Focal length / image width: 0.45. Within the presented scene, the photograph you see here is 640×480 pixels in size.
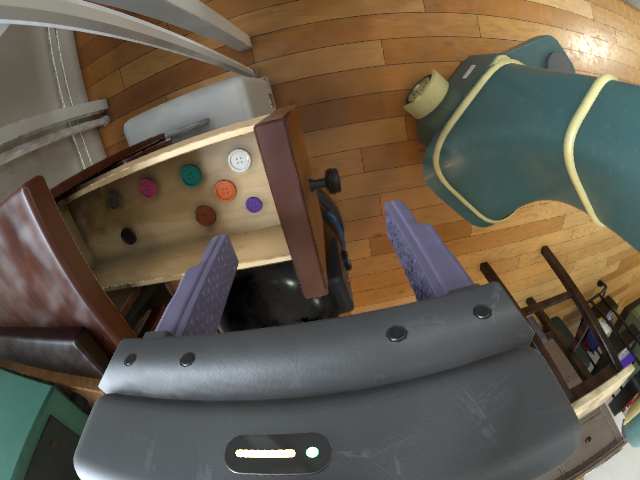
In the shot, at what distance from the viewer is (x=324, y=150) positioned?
861 mm

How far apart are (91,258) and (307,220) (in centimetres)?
34.2

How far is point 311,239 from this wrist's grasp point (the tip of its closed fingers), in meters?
0.025

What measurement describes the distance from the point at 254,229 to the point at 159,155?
133mm

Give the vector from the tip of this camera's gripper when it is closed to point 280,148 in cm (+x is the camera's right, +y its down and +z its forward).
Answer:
(-1.5, -4.6, -0.5)

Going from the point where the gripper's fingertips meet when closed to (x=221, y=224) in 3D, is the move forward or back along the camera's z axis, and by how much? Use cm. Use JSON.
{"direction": "forward", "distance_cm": 14.3}

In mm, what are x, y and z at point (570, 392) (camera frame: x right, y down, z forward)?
(806, 491, 569)

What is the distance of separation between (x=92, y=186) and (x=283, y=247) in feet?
0.631

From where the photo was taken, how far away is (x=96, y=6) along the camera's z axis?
123 mm

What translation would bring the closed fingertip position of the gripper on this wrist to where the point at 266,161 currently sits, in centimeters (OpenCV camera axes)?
(-2.3, -4.0, -0.1)

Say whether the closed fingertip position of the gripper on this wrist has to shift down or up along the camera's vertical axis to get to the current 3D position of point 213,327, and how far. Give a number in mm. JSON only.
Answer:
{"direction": "down", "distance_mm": 40}

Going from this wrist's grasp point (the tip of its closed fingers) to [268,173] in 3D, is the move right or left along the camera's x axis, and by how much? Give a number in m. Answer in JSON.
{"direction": "left", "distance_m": 0.022}

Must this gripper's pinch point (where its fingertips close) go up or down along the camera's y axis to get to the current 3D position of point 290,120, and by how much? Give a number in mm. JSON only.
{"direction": "up", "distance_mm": 71}

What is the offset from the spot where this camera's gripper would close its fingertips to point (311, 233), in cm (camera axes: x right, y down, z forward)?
(0.2, -0.1, 2.3)

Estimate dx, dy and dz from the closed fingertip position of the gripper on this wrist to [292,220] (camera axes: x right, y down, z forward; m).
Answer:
(-0.010, -0.008, 0.018)

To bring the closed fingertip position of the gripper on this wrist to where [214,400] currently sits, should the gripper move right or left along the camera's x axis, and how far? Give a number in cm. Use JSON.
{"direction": "left", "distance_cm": 1.6}

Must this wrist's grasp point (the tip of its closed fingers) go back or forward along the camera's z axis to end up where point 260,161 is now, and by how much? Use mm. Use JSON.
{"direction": "forward", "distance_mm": 110}

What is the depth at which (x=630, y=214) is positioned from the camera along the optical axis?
0.230m

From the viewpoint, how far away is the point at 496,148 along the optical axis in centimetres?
49.7

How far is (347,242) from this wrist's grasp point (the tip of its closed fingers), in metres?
0.889
